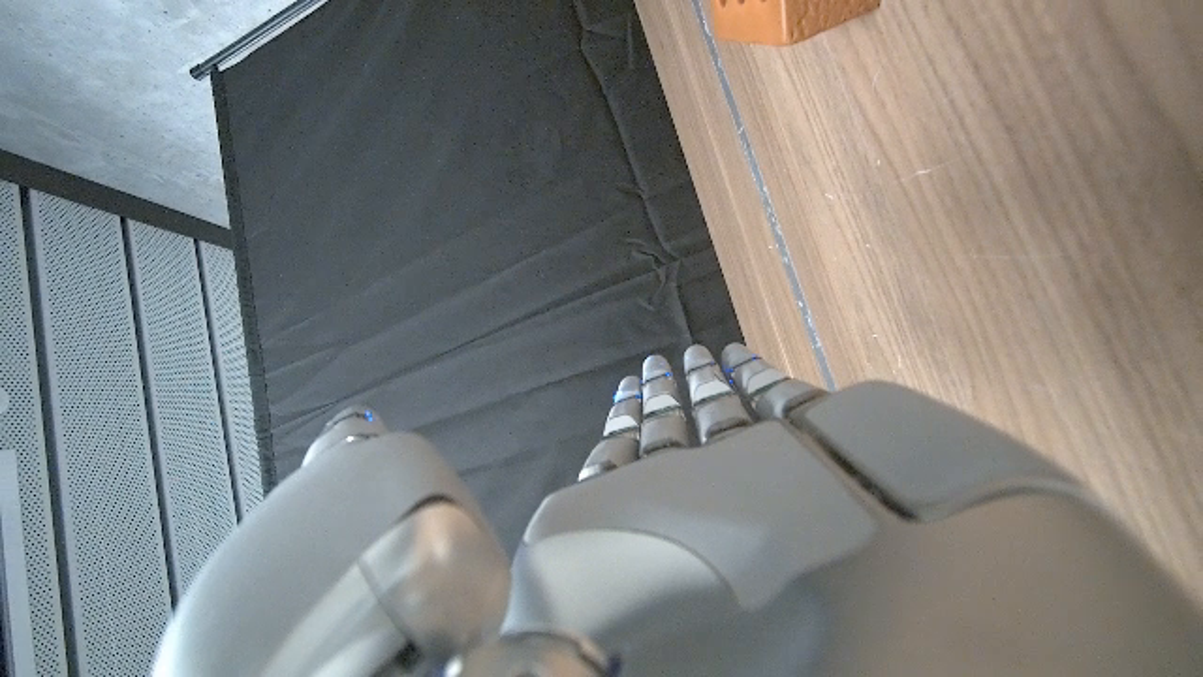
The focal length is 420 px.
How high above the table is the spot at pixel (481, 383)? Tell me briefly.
The spot at pixel (481, 383) is 404mm above the table.
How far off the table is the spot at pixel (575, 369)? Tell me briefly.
The spot at pixel (575, 369) is 250mm above the table.
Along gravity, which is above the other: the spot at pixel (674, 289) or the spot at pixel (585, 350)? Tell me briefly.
The one that's higher is the spot at pixel (585, 350).
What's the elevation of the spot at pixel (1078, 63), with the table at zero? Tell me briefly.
The spot at pixel (1078, 63) is 0mm above the table.
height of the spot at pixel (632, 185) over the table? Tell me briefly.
The spot at pixel (632, 185) is 91mm above the table.
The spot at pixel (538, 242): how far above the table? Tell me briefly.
Relative to the table, the height of the spot at pixel (538, 242) is 258mm.
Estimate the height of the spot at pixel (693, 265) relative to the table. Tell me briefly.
The spot at pixel (693, 265) is 39mm above the table.
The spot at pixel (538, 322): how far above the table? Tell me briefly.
The spot at pixel (538, 322) is 289mm above the table.
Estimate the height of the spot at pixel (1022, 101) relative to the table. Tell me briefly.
The spot at pixel (1022, 101) is 0mm above the table.
